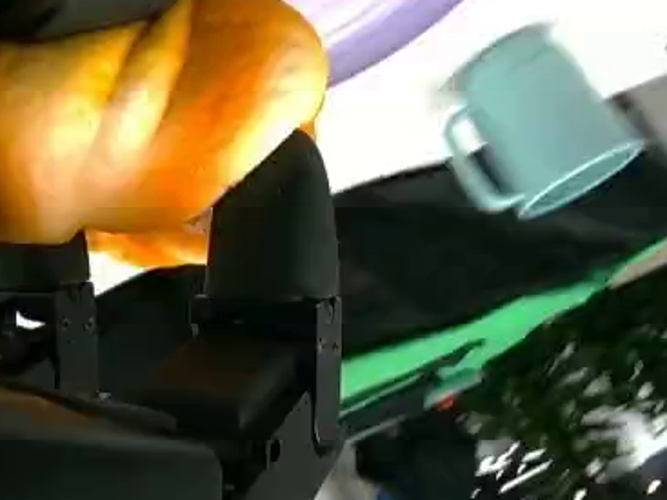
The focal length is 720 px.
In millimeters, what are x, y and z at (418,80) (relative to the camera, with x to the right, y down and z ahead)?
(50, -103, 447)

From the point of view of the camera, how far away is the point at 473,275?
89.1 cm

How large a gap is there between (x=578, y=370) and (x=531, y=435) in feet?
1.423

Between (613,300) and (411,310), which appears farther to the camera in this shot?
(613,300)

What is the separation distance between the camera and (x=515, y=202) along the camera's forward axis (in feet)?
1.482

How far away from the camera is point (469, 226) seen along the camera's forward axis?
2.954 feet

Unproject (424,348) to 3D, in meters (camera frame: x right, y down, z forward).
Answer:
(0.111, 0.124, 0.915)

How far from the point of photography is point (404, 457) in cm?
305.8

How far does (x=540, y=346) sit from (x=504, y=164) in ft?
12.079

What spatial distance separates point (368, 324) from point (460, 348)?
248mm

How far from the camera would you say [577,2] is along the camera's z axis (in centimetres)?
45.7

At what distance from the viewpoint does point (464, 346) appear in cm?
105.1

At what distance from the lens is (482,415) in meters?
3.982

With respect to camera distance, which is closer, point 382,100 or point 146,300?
point 382,100

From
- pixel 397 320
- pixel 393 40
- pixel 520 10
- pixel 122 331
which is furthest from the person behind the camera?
pixel 397 320

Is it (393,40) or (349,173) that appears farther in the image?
(349,173)

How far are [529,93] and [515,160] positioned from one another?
4.0 cm

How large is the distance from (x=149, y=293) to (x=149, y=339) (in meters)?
0.046

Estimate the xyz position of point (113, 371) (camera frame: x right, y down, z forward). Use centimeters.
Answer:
(-22.1, 12.3, 69.1)

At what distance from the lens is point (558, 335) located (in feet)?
12.906

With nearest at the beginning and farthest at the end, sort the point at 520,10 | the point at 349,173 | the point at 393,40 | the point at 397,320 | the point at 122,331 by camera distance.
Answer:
the point at 393,40 → the point at 520,10 → the point at 349,173 → the point at 122,331 → the point at 397,320

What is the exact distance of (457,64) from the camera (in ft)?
1.489

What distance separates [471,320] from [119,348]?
430mm
